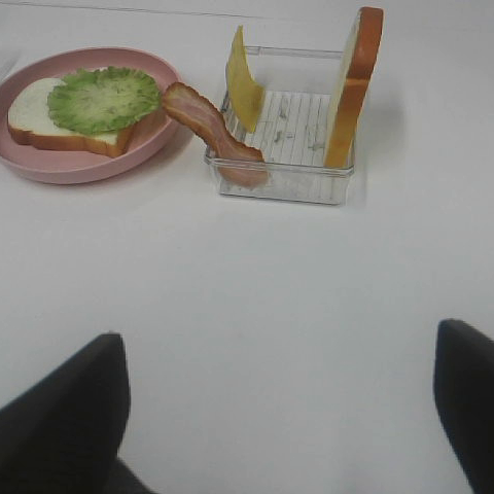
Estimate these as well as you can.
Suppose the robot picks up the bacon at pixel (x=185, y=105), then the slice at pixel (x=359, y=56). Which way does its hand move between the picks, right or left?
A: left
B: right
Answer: B
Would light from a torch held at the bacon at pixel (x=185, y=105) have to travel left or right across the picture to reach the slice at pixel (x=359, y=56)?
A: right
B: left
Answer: A
